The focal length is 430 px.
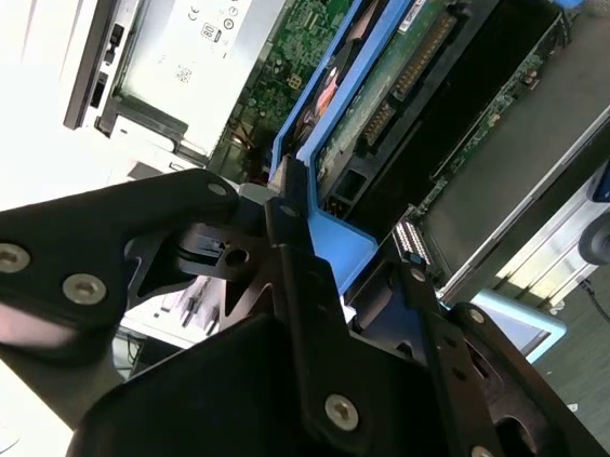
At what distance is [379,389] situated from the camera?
0.08 m

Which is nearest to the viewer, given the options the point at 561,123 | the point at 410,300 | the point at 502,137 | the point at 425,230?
the point at 410,300

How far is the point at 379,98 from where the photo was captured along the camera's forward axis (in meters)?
0.13

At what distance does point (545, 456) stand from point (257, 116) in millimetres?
413

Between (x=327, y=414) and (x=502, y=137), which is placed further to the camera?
(x=502, y=137)

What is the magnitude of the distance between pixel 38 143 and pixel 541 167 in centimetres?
51.0

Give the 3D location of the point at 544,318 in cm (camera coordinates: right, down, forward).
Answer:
(33.0, 12.4, 58.8)

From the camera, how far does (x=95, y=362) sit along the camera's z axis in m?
0.07

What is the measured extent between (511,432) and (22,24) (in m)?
0.52

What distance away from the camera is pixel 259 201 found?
121mm

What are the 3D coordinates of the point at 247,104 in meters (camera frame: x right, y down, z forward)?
(-0.060, -0.130, 0.447)

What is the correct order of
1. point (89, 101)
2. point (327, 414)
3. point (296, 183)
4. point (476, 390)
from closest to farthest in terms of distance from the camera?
point (327, 414) → point (476, 390) → point (296, 183) → point (89, 101)

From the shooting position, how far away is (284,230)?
0.10 metres

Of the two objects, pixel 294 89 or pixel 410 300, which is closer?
pixel 410 300

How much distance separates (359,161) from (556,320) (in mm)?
591

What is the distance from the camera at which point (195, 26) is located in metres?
0.28

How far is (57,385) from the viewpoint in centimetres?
6.3

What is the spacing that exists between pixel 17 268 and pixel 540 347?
0.69 m

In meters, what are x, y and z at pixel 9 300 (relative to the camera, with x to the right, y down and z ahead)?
(-0.043, 0.010, 0.060)

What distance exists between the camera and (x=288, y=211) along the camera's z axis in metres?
0.11

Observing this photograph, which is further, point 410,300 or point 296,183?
point 296,183

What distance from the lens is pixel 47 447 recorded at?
0.206ft

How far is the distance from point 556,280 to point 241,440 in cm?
64.1
